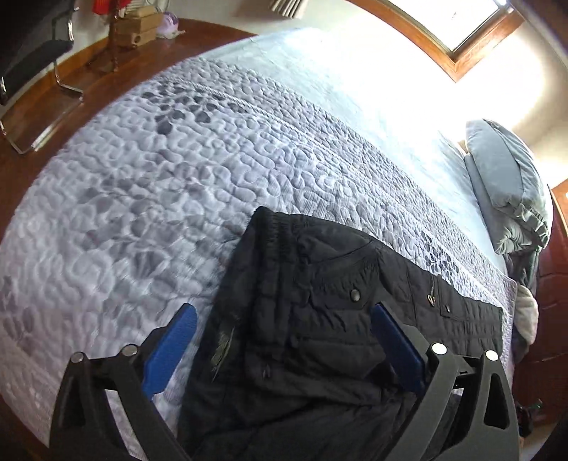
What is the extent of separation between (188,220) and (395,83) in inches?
52.09

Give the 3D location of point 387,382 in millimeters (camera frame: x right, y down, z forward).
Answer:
(124, 170, 197)

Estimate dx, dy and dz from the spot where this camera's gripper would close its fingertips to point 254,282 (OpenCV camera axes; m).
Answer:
(-0.027, 0.004, 0.068)

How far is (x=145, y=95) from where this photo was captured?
24.2cm

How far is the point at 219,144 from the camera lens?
25.9 centimetres

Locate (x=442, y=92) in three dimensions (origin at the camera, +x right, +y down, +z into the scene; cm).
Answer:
(129.1, -121.0, 109.6)

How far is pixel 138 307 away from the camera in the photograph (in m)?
0.152

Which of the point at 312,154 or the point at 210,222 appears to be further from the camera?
the point at 312,154

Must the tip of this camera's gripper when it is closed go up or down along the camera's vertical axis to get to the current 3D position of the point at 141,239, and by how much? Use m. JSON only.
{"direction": "up", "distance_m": 0.035}

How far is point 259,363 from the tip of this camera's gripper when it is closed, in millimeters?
87

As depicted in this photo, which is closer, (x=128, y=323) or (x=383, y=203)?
(x=128, y=323)

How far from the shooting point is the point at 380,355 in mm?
205

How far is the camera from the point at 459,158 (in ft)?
2.842

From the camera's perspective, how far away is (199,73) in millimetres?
309

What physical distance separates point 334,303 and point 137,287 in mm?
194

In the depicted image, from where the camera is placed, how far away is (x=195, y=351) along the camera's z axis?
16.2 centimetres

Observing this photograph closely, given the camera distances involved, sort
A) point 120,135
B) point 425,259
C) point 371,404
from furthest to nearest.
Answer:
1. point 425,259
2. point 120,135
3. point 371,404

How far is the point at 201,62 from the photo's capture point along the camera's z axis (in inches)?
12.99

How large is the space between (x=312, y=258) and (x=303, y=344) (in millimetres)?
89

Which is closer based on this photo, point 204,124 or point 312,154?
point 204,124

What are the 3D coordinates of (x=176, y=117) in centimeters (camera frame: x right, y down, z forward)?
(-15.2, -17.5, 24.8)

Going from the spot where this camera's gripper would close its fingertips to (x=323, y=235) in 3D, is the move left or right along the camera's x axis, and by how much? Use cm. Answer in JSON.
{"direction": "right", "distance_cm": 4.5}

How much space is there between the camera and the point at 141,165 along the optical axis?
0.663 feet

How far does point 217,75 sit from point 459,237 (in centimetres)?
76.2

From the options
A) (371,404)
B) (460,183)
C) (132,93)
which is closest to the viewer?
(371,404)

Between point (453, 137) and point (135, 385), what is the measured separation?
1.716 metres

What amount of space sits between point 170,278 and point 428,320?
362 mm
